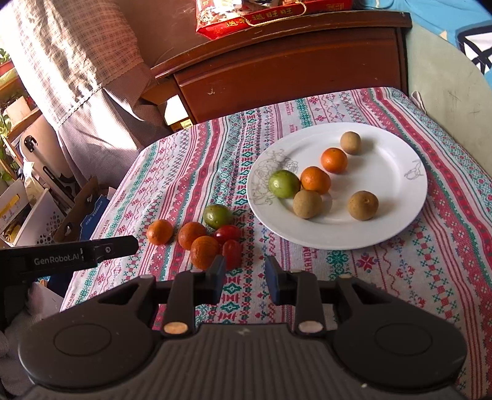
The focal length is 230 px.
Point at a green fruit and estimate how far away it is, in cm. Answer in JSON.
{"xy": [284, 184], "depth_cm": 22.4}
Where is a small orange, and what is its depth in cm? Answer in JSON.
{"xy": [334, 158], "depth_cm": 22.9}
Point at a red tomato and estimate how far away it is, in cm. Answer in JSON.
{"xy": [231, 249], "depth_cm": 20.9}
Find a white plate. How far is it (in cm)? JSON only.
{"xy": [388, 168], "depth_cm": 21.7}
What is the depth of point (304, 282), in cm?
8.5
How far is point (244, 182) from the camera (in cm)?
29.0
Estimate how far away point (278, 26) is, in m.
0.280
